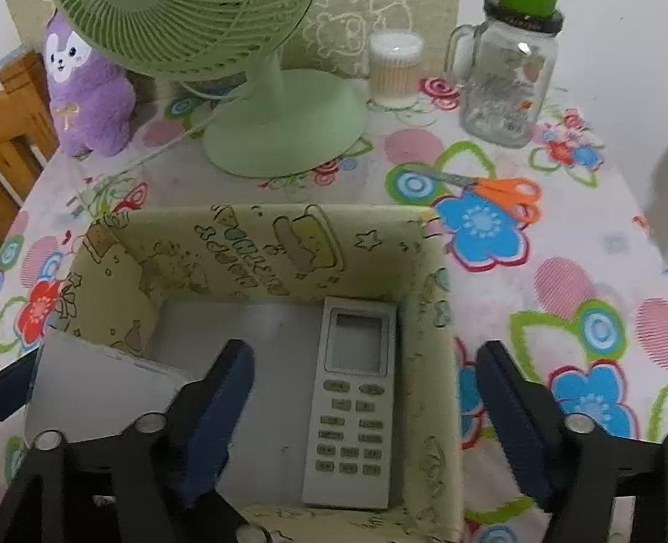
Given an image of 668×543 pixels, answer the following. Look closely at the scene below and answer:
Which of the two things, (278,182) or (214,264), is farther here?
(278,182)

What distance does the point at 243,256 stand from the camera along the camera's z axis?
8.20 inches

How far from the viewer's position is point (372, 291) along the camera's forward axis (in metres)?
0.223

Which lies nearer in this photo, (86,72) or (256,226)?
(256,226)

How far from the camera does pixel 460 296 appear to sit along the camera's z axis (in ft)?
0.834

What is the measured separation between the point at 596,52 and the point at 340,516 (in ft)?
1.832

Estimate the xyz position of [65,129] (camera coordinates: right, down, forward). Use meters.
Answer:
(-0.329, -0.162, 0.351)

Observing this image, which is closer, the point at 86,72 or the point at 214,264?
the point at 214,264

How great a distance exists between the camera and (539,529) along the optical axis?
6.46 inches

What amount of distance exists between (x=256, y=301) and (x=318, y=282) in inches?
1.99

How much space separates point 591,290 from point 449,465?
0.208 metres

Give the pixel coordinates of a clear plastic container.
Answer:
[88,381]

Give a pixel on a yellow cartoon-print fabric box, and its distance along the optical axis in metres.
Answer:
(267, 252), 0.204 metres

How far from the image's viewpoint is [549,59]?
0.246 m

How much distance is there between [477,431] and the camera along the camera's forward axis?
20.5cm

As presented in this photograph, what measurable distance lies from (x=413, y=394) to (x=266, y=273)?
10.8 cm

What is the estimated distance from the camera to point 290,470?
0.646 ft

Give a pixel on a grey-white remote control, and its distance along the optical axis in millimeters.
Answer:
(353, 400), 198 millimeters

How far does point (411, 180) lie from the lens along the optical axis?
0.317 meters

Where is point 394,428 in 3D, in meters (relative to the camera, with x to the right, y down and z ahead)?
(0.031, 0.084, 0.190)
